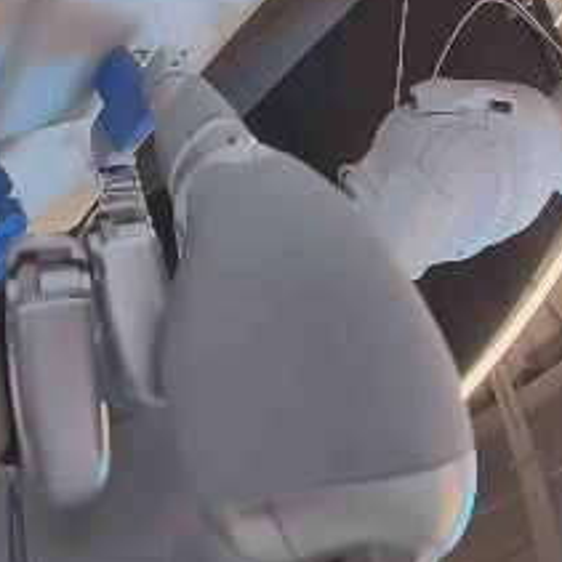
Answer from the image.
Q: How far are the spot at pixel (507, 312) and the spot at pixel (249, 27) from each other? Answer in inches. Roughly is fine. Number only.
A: 52
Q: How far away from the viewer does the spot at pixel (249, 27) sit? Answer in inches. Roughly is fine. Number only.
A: 9
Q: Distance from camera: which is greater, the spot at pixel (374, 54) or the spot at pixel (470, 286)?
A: spot at pixel (470, 286)
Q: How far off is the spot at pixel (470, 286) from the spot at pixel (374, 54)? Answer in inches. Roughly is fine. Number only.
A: 30
